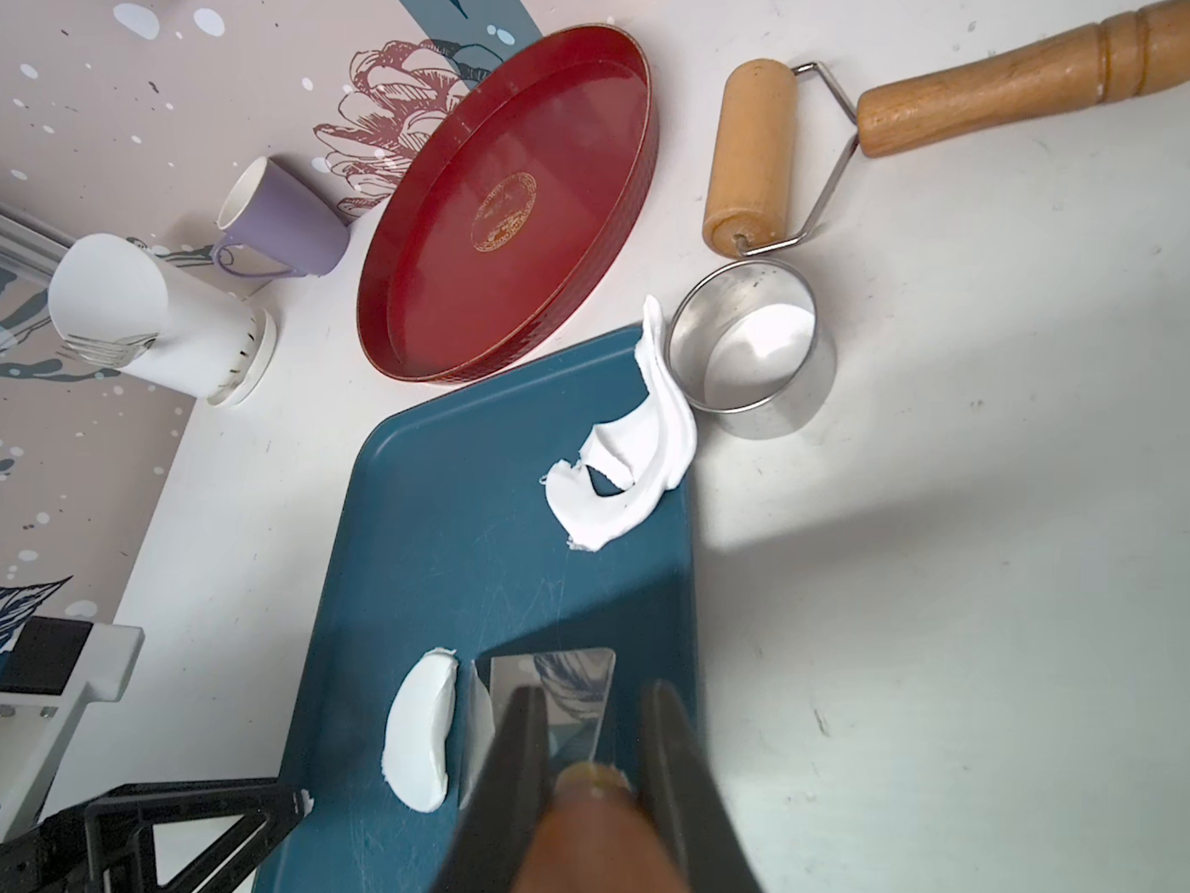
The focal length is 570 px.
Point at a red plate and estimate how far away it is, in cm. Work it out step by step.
Pixel: (509, 218)
Opposite edges: (392, 376), (635, 43)
Span in pixels = √((635 − 392)² + (376 − 43)²) = 412 px
Real span ≈ 29.8 cm
Distance = focal length × real span ÷ span in pixels = 570 × 29.8 ÷ 412 = 41.2 cm
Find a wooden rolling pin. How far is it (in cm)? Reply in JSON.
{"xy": [1121, 59], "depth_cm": 20.9}
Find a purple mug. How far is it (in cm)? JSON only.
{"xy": [276, 218], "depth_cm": 57.3}
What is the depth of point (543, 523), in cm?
30.5
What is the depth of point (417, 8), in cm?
48.9
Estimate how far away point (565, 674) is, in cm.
12.0
